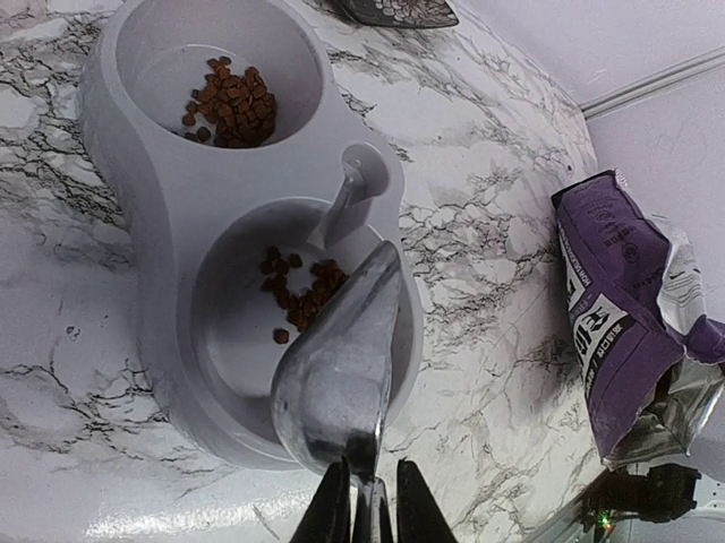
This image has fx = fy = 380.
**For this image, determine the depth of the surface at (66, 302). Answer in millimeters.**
I'd estimate 150 mm.

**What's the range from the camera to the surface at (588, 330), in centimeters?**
32.8 cm or so.

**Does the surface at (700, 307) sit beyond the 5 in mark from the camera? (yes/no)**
Yes

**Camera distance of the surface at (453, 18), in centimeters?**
Approximately 37.7 cm.

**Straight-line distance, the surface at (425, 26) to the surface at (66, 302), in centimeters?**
About 40.3 cm.

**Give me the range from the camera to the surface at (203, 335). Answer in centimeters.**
Its depth is about 17.8 cm.

